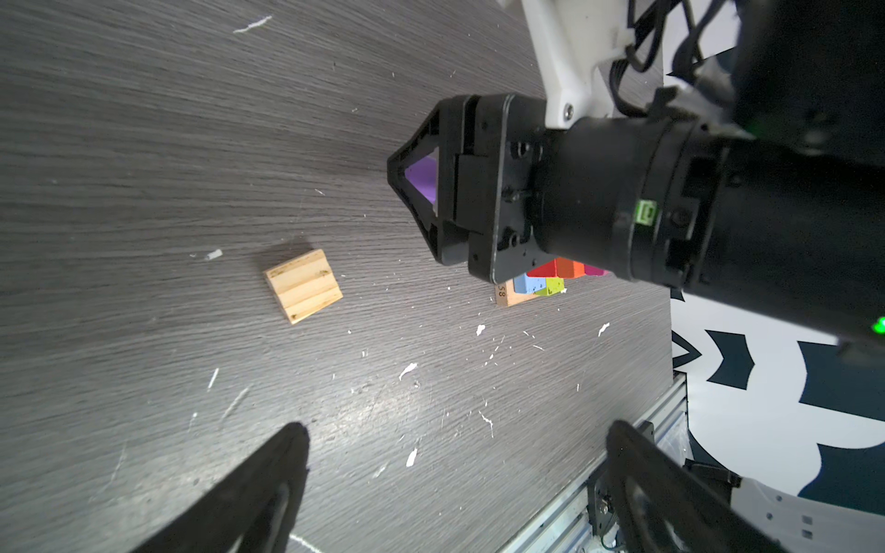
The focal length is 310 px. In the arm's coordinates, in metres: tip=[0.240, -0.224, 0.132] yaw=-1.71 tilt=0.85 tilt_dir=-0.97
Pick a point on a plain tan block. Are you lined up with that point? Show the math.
Plain tan block: pixel (303, 286)
Spot straight below the gripper: (321, 364)
Gap right in the image ≈ -0.015 m
Gap up in the image ≈ 0.044 m
Image right, in the arm's axes = (cos(yaw), sin(yaw)) = (cos(-1.71), sin(-1.71)) = (-0.139, -0.990)
Image up, in the arm's axes = (-sin(yaw), cos(yaw)) = (0.990, -0.139)
Move = gap right · image right + gap up · image up = -0.015 · (-0.139, -0.990) + 0.044 · (0.990, -0.139) = (0.046, 0.009) m
Target = tip + move = (0.240, -0.224) + (0.046, 0.009) = (0.286, -0.215) m
Distance to move = √(0.046² + 0.009²) = 0.047 m
Lined up (within 0.02 m)? 0.047 ≥ 0.02, so no
